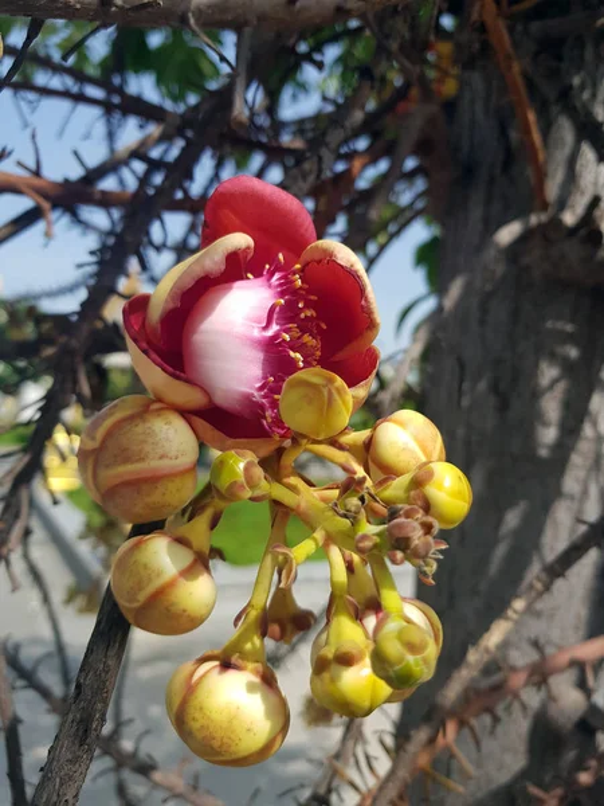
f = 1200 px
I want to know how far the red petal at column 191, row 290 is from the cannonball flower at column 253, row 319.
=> roughly 18 mm
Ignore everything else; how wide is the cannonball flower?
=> Approximately 60 mm.
